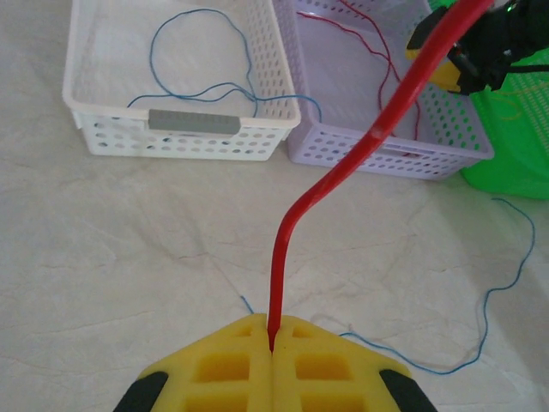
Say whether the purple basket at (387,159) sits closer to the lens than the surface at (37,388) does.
no
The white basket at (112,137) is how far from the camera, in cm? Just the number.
31.2
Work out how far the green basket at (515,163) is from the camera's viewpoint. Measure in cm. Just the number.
40.2
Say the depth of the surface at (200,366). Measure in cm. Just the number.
6.9
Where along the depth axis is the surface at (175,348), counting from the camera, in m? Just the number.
0.284
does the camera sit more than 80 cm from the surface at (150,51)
no
